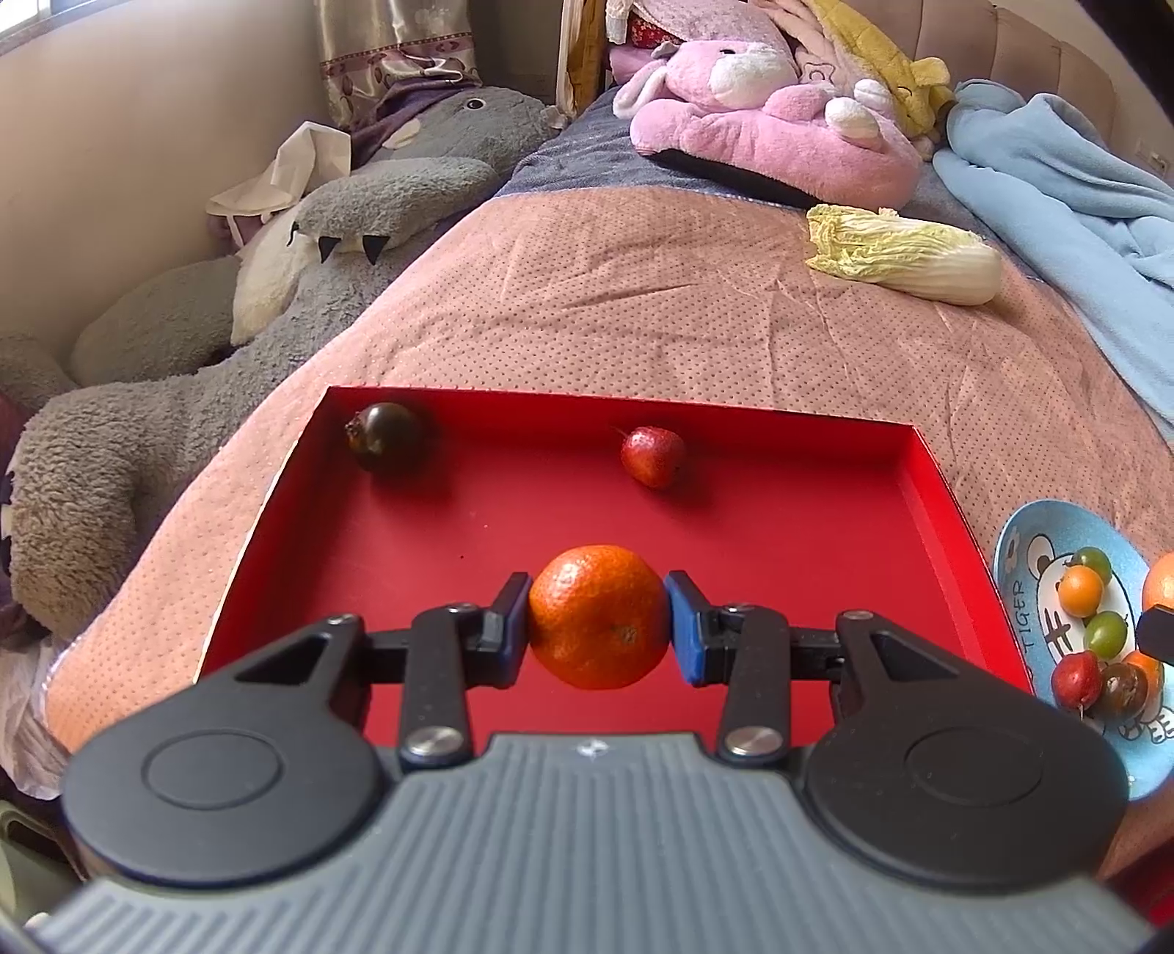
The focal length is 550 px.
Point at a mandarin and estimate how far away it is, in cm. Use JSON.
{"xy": [599, 615], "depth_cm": 12.6}
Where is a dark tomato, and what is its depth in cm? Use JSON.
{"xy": [389, 435], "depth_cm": 24.7}
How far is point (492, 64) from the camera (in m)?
1.433
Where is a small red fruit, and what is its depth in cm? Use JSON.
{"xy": [654, 457], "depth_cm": 26.0}
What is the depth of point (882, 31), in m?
1.217
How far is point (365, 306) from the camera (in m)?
0.710
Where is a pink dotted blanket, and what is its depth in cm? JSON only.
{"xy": [661, 309], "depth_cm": 39.1}
